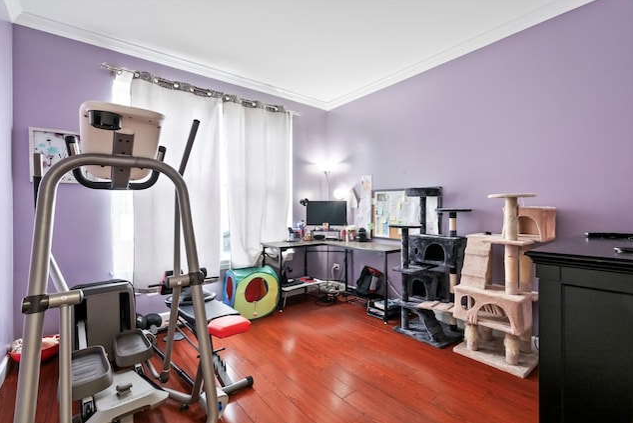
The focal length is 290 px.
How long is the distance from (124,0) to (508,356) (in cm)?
377

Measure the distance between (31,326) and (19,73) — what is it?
2485 mm

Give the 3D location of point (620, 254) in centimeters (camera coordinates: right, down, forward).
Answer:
(105, 15, 101)

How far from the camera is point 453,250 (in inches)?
100

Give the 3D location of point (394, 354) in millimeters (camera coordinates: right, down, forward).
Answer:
(619, 1125, 2303)

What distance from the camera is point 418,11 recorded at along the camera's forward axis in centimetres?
226

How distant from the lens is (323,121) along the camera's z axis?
168 inches

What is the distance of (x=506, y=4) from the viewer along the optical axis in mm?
2188

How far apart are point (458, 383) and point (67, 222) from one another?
323 centimetres

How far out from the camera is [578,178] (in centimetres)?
213

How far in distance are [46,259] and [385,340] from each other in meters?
2.39

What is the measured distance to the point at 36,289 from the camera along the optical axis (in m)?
0.85

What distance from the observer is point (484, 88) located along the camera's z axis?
263 centimetres

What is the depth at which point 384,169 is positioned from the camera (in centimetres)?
348

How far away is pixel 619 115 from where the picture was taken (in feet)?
6.45

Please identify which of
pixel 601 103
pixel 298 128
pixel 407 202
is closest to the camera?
pixel 601 103

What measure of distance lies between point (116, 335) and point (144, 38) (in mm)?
2461

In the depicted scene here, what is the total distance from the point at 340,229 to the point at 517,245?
6.91ft

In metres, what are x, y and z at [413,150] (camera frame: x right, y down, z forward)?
(1.06, -0.67, 3.19)

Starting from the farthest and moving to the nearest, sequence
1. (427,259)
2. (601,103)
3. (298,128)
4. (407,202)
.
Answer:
1. (298,128)
2. (407,202)
3. (427,259)
4. (601,103)

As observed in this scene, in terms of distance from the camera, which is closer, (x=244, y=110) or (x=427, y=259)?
(x=427, y=259)

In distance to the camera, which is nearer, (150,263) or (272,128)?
(150,263)

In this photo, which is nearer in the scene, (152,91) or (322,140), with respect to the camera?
(152,91)
